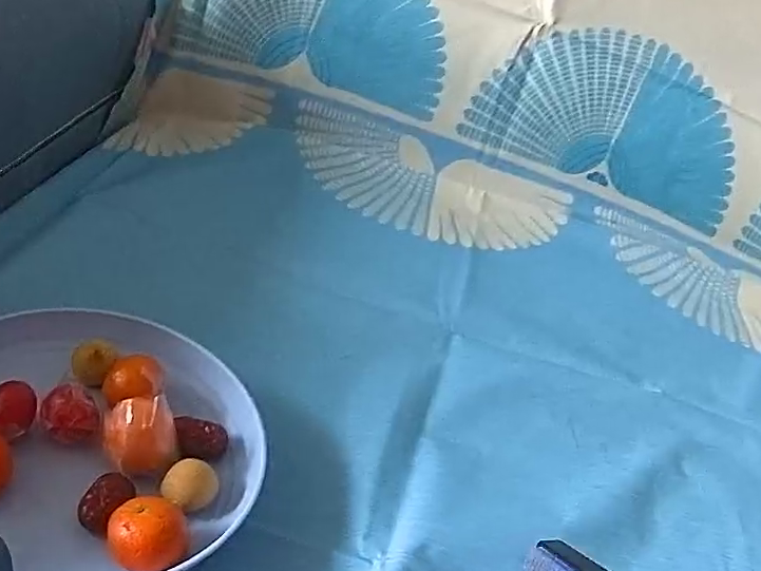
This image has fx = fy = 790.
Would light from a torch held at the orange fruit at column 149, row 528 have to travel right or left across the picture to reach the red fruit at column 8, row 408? left
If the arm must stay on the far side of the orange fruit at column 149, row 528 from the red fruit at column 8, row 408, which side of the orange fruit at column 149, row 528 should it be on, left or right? right
